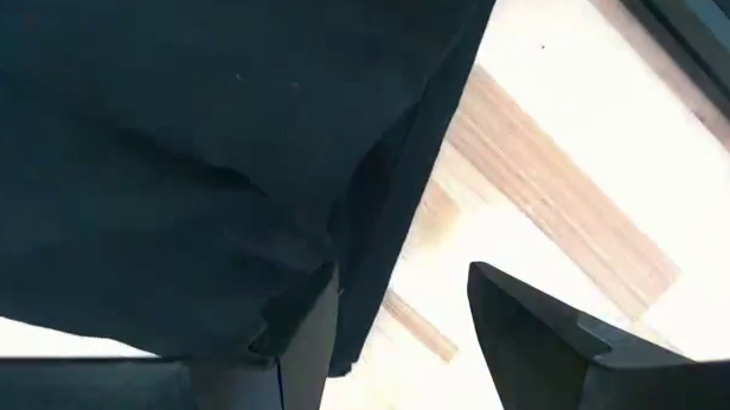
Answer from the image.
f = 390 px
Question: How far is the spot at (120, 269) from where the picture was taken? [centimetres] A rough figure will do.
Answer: approximately 15cm

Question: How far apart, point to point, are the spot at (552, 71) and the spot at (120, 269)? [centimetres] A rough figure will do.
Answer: approximately 19cm

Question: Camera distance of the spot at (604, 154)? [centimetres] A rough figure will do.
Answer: approximately 15cm

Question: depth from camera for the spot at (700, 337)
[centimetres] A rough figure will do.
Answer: approximately 16cm

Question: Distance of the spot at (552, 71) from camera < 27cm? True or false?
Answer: true

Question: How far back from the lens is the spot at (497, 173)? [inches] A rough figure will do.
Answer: approximately 6in

